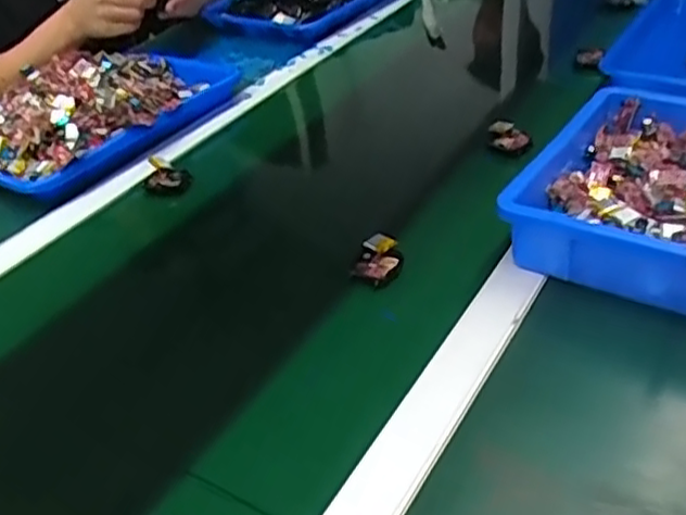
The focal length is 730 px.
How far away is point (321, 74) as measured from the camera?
224.0cm

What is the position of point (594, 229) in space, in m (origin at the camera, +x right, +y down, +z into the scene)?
(0.177, -0.019, 0.514)

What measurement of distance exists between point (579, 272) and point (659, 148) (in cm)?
17.5

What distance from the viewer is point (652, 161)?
63.4 centimetres

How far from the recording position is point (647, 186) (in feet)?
2.03

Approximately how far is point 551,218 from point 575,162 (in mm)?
171

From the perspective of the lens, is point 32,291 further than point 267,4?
No

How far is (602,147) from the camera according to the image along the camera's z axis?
2.183 ft

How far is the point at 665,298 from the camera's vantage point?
51.8 cm

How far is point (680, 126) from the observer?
2.124 feet

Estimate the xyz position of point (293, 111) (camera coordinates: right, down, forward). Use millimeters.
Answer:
(-167, -495, 2473)

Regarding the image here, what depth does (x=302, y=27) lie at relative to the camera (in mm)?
1067

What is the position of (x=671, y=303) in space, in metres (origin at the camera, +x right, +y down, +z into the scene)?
(0.233, 0.033, 0.519)

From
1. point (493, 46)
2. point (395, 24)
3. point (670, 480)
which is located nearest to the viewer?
point (670, 480)

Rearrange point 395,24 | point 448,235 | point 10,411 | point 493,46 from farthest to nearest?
1. point 493,46
2. point 395,24
3. point 10,411
4. point 448,235

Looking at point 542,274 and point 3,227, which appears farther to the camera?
point 3,227

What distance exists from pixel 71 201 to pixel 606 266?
0.53 m

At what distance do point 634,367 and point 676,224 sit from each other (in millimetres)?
127

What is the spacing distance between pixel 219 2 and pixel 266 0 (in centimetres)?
10.5

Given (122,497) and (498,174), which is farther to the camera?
(122,497)

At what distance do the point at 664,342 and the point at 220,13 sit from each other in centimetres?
91.1

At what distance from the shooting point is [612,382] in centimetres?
52.3

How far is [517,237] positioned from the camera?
0.57 metres
